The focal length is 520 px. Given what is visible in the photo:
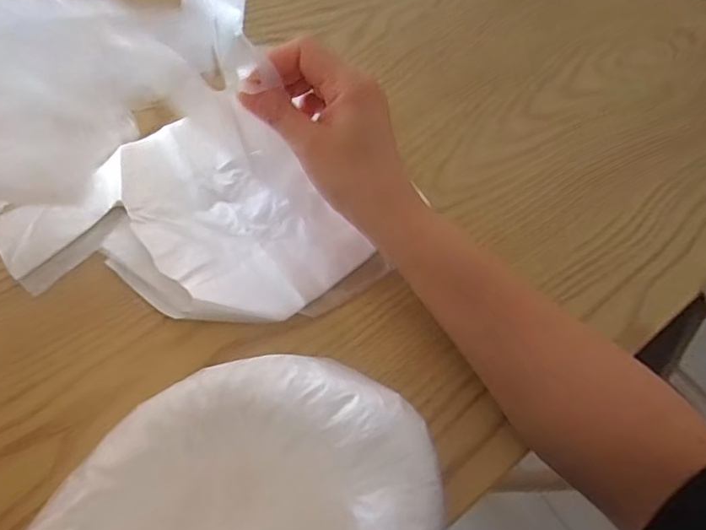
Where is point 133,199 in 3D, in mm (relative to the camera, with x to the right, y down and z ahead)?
(-147, -44, 330)

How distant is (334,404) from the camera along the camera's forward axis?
0.225m

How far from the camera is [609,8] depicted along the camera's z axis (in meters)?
0.514

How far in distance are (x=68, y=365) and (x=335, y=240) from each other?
186 millimetres

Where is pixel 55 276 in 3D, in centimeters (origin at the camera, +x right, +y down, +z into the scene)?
(-18.9, 0.8, 30.9)

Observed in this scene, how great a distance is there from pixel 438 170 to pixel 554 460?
0.682 feet

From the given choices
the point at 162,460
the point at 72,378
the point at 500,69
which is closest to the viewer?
the point at 162,460

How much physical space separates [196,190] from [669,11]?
48.0 cm

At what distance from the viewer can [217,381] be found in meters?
0.230

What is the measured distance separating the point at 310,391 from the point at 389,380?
12.1 cm

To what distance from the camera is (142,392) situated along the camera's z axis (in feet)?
0.993

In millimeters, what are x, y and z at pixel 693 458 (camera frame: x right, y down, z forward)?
(173, 98, 308)

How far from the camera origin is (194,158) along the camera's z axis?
14.28 inches

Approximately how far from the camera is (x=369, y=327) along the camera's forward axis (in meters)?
0.349

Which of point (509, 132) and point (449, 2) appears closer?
point (509, 132)

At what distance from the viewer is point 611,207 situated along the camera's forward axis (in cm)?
43.4

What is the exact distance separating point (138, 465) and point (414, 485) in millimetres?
113

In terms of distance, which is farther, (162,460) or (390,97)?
(390,97)

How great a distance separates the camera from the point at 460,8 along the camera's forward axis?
1.612 ft

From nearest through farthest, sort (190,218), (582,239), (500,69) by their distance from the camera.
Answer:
(190,218) → (582,239) → (500,69)

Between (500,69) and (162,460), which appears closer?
(162,460)

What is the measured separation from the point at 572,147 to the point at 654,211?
7.8cm

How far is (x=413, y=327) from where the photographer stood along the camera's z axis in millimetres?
352
